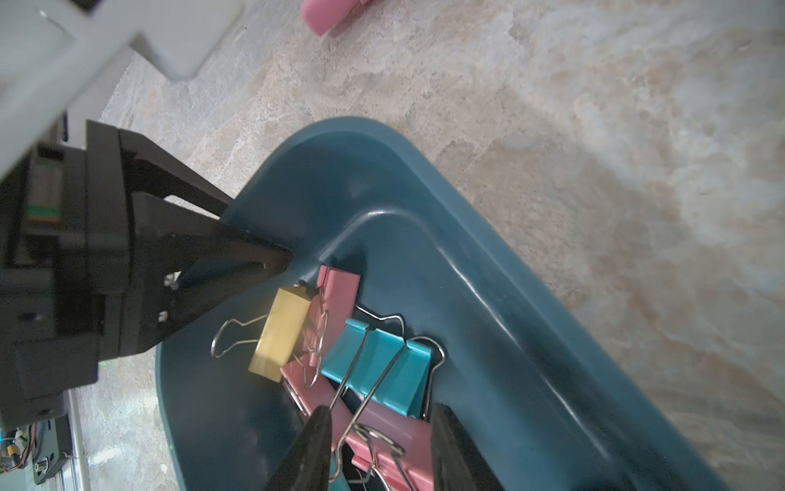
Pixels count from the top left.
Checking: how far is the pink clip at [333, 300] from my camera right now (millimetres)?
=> Around 153 millimetres
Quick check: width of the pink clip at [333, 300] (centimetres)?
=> Around 2.3 centimetres
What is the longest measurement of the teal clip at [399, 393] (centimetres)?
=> Around 5.2 centimetres
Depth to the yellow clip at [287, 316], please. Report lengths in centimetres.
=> Around 16.1 centimetres
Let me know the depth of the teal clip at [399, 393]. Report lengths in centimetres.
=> Around 12.9 centimetres
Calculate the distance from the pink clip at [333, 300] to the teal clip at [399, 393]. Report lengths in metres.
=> Around 0.056 metres
